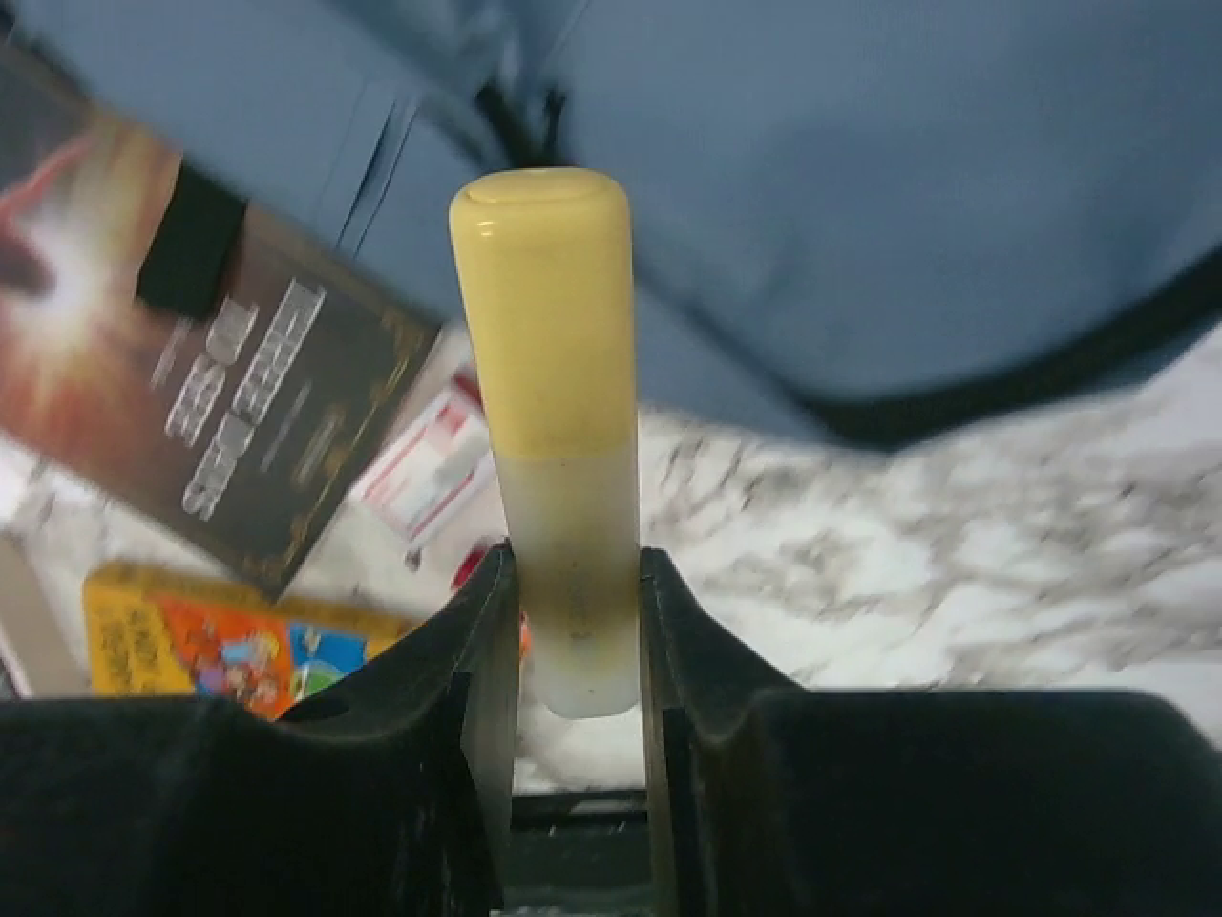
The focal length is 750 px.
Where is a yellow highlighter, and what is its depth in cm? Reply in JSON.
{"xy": [541, 237], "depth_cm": 10.1}
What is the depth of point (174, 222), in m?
0.27
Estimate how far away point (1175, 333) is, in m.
0.17
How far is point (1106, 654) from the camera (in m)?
0.32
